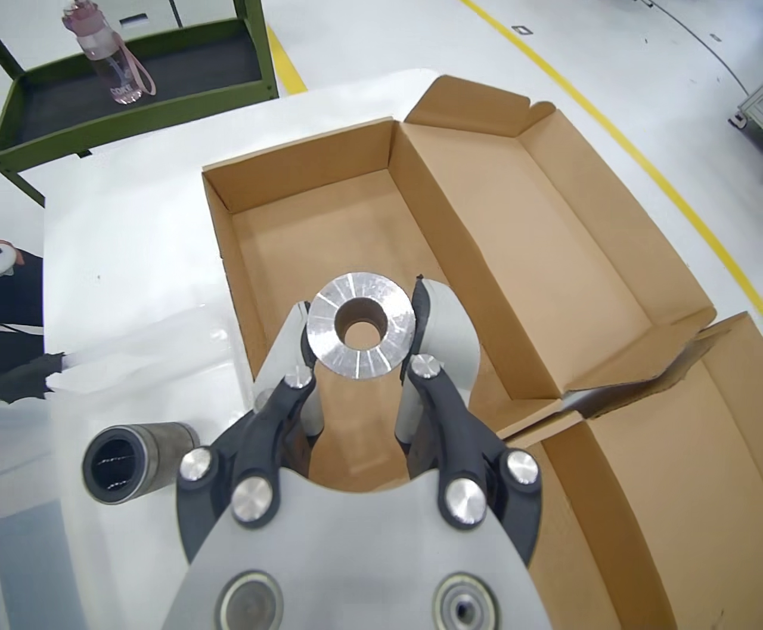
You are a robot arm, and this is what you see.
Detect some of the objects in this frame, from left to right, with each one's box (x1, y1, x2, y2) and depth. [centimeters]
- green metal cart: [0, 0, 278, 205], 75.8 cm
- clear plastic bag: [46, 306, 252, 630], 21.6 cm
- pink water bottle: [62, 0, 156, 104], 63.7 cm
- metal cylindrical bearing: [82, 422, 199, 505], 20.2 cm
- open cardboard box: [203, 76, 715, 490], 27.0 cm

